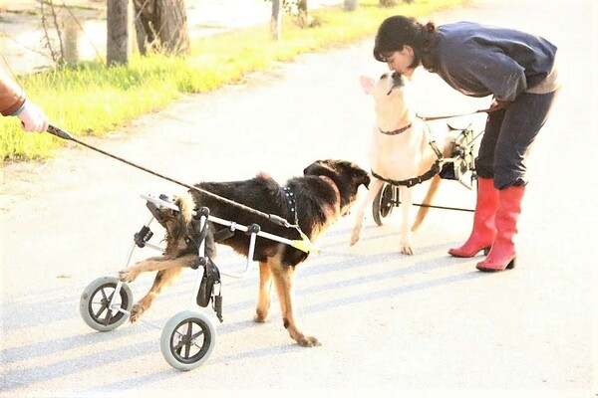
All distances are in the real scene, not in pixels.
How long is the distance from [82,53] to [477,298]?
33.9ft

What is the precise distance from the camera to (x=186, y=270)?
6.88 meters

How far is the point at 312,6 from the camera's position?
69.9ft

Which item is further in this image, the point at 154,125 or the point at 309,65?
the point at 309,65

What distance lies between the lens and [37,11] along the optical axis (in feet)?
59.2

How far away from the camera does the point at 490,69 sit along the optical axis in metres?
6.38

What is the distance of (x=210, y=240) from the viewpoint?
5266mm

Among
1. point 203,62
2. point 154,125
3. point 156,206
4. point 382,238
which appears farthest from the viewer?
point 203,62

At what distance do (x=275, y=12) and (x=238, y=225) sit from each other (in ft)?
36.1

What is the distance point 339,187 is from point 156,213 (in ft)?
3.57

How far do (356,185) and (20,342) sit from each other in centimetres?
198

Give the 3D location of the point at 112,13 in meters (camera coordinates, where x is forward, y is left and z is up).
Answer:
(12.12, 2.13, 2.12)

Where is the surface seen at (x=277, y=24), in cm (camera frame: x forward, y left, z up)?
(1592, 32, 262)

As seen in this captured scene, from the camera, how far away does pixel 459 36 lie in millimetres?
6461

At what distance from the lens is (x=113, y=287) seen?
221 inches

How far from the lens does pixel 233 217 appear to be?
17.7 feet

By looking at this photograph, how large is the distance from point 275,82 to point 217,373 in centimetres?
820

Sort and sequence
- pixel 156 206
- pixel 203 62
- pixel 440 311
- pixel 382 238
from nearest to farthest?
pixel 156 206
pixel 440 311
pixel 382 238
pixel 203 62

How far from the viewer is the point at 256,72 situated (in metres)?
13.5

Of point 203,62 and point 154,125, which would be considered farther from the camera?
point 203,62

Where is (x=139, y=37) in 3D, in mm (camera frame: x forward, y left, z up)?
(13820, 2078, 2104)

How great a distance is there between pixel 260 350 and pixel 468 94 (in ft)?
7.27

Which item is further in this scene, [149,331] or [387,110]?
[387,110]
